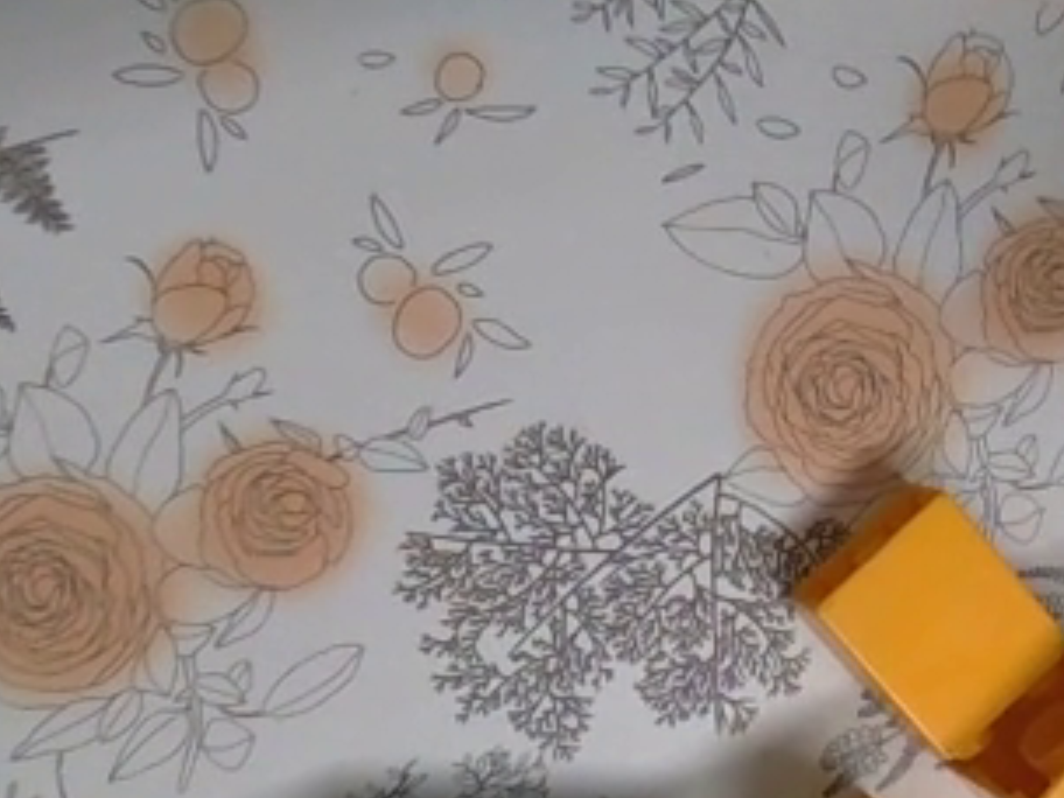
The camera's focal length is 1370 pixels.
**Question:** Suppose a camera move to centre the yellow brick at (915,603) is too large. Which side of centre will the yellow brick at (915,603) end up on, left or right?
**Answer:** left

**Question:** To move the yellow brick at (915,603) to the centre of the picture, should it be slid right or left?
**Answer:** left

